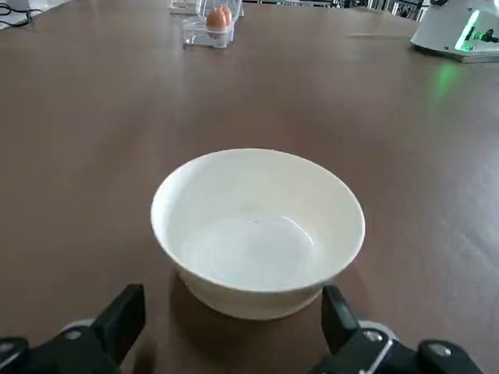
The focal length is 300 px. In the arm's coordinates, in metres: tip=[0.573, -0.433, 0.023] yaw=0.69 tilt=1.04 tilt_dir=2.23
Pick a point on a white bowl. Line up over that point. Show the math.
White bowl: at (257, 226)
Spot straight below the gripper: (234, 314)
Gap right in the image ≈ 0.014 m
Gap up in the image ≈ 0.065 m
Image right, in the arm's axes = (cos(yaw), sin(yaw)) = (cos(0.69), sin(0.69)) = (0.771, 0.637)
Image up, in the arm's axes = (-sin(yaw), cos(yaw)) = (-0.637, 0.771)
Move = gap right * image right + gap up * image up = 0.014 * (0.771, 0.637) + 0.065 * (-0.637, 0.771) = (-0.031, 0.059) m
Target = tip + move = (0.573, -0.433) + (-0.031, 0.059) = (0.542, -0.374) m
Length of the move = sqrt((-0.031)^2 + 0.059^2) = 0.067 m
Lined up before the move (within 0.02 m)? 0.067 >= 0.02, so no
